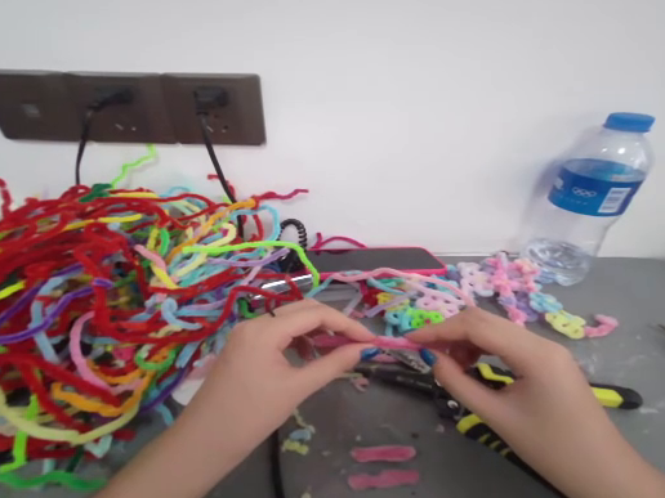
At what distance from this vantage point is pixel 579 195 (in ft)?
1.146

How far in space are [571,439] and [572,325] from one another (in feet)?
0.587

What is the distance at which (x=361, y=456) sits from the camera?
290mm

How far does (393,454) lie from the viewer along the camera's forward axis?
0.291m

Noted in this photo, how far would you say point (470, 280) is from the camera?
40.8cm

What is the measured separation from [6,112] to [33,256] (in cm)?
20.6

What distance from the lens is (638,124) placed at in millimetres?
310

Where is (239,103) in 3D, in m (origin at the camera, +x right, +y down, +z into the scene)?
(-0.083, -0.172, 0.336)

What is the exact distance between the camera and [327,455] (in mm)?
297

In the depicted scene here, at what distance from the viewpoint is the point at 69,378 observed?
0.917 ft

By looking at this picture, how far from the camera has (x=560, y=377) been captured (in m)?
0.224

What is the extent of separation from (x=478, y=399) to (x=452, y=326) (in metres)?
0.050

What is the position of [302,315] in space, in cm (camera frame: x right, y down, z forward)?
(-1.8, 5.2, 25.1)

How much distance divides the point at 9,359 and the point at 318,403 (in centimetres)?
21.1

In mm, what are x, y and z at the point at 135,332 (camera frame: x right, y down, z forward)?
(-149, 82, 314)

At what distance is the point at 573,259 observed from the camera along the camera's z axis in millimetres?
457

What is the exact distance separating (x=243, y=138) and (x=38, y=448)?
33.8 cm

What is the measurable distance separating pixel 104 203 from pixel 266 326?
0.210m
